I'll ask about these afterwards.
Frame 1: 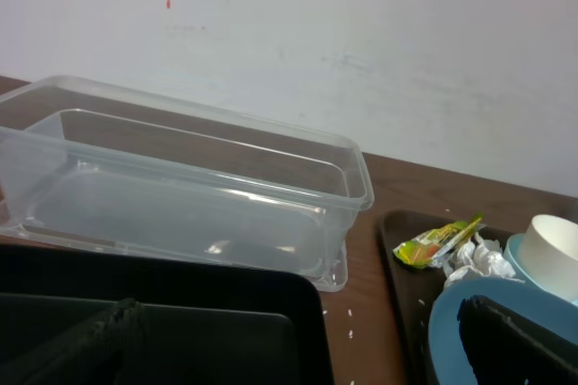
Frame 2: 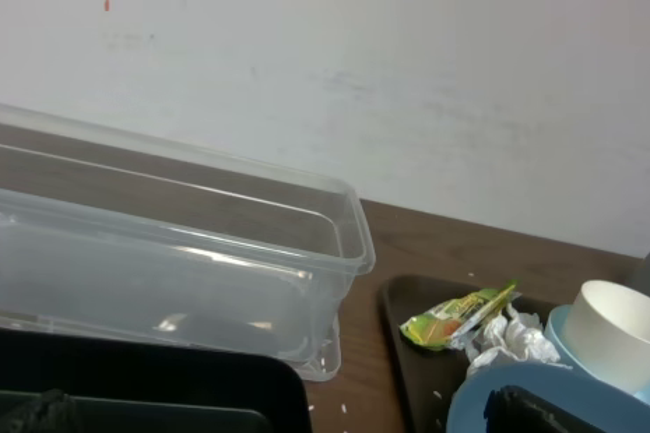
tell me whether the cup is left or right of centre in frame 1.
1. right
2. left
1. right
